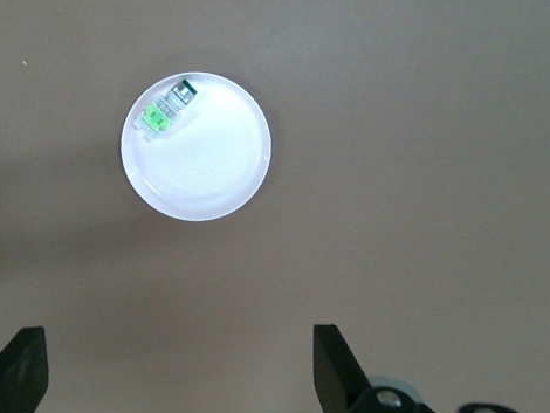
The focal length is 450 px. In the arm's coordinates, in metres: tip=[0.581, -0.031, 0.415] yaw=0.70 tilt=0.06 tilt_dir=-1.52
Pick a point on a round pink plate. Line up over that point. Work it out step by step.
Round pink plate: pixel (213, 167)
Spot straight below the gripper: (209, 161)
Error right in the image ~ 0.005 m
Error up in the image ~ -0.008 m
Image right, in the arm's axes = (cos(yaw), sin(yaw)) = (cos(0.70), sin(0.70)) = (0.765, 0.644)
Image up, in the arm's axes = (-sin(yaw), cos(yaw)) = (-0.644, 0.765)
Move = error right * image right + error up * image up = 0.005 * (0.765, 0.644) + (-0.008) * (-0.644, 0.765) = (0.009, -0.003) m
New position = tip + move = (0.581, -0.031) + (0.009, -0.003) = (0.590, -0.034) m
Distance to move = sqrt(0.009**2 + (-0.003)**2) = 0.009 m
Lined up already (within 0.02 m)? 0.009 < 0.02, so yes
